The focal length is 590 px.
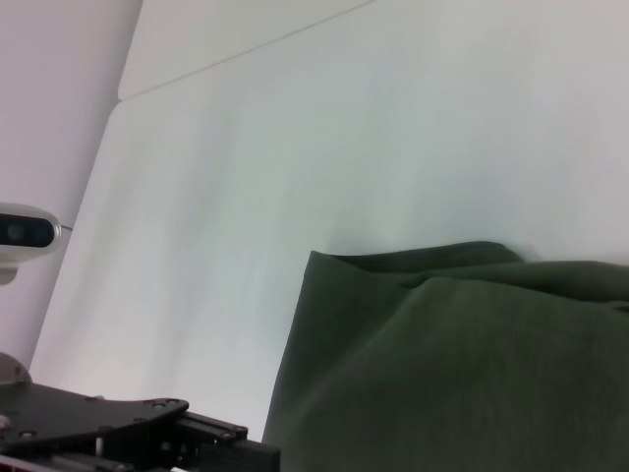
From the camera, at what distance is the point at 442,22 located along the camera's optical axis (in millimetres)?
426

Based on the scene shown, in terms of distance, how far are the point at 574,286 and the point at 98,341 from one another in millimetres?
556

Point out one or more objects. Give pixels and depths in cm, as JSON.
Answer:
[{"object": "shirt", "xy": [462, 364], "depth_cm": 30.7}, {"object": "counter", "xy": [296, 157], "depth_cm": 50.8}]

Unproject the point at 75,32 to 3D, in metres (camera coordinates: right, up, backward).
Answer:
(-0.358, 0.300, -0.879)

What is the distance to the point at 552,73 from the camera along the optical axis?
1.135ft

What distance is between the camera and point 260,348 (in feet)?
1.527

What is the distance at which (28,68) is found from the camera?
2.755 feet

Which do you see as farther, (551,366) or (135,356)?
(135,356)

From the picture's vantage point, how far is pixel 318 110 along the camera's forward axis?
1.652 feet

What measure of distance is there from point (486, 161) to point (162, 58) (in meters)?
0.573

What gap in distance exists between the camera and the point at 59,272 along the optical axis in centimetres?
87.1

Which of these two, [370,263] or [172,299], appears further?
[172,299]

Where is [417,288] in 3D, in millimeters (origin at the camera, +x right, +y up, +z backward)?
(57, -30, -351)

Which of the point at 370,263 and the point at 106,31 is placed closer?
the point at 370,263

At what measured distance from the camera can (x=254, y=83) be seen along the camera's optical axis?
599 millimetres

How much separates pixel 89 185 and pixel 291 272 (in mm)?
517

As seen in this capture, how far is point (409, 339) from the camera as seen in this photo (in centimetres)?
33.1

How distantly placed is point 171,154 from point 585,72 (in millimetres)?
482
